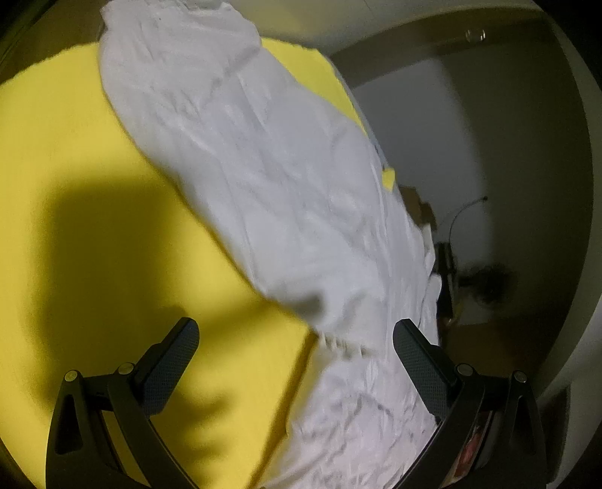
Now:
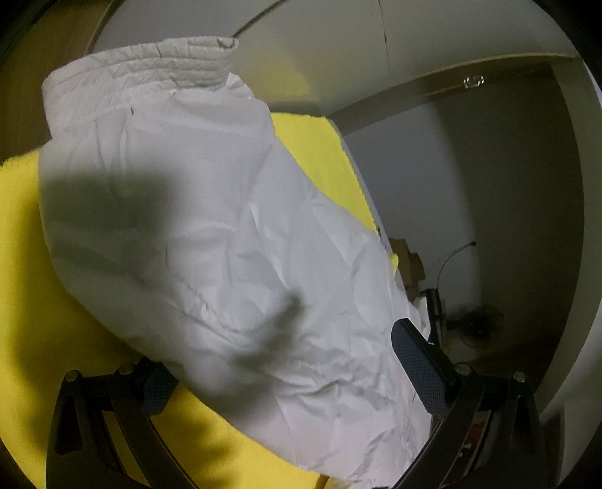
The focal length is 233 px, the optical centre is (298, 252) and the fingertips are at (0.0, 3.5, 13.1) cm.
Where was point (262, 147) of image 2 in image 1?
[247, 44]
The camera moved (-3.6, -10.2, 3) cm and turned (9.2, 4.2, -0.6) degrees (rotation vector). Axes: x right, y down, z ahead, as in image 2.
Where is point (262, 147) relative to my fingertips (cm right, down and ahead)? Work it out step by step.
Match in image 1: (247, 44)
Lens distortion: too large to triangulate
Depth by eye ≈ 14.1 cm
Right of the camera ≈ -2.4 cm
Down from the camera ≈ -7.0 cm
Offset = (right, down, depth) - fingertips = (-2.4, -7.0, 14.1) - (0.0, 3.5, 13.1) = (-2.4, -10.5, 1.0) cm
If I closed now, would that point be between the fingertips? no
